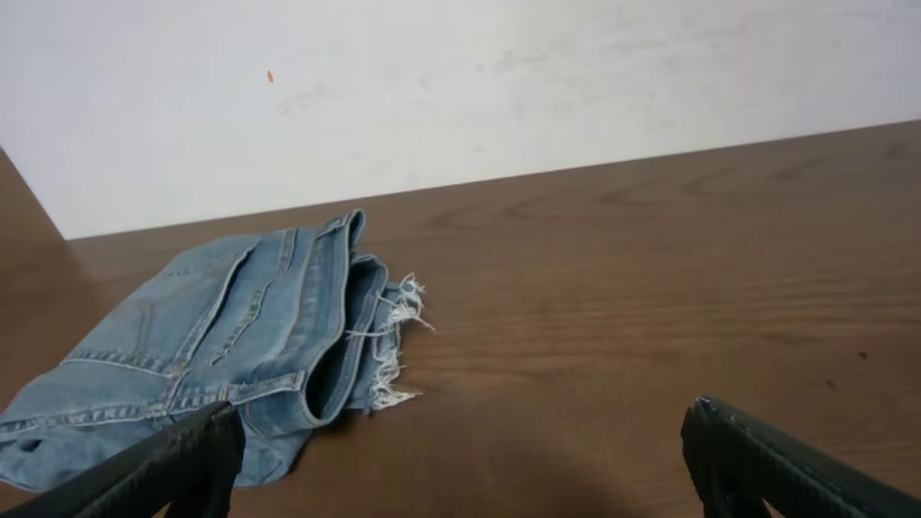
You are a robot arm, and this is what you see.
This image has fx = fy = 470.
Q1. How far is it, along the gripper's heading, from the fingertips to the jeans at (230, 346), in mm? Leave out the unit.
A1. 184

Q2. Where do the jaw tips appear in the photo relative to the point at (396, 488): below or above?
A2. above

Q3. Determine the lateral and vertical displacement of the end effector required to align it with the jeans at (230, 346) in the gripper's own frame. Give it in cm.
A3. 15.6 left; 11.7 down

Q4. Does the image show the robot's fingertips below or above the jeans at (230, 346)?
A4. below

